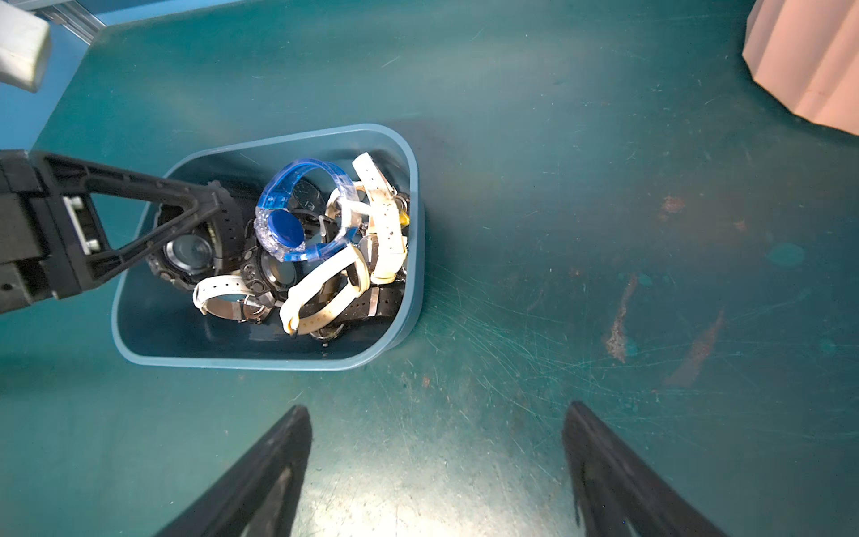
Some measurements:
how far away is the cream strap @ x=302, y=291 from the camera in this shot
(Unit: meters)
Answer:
0.214
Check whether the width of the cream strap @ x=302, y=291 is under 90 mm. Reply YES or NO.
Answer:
YES.
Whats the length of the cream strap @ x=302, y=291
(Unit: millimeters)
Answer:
74
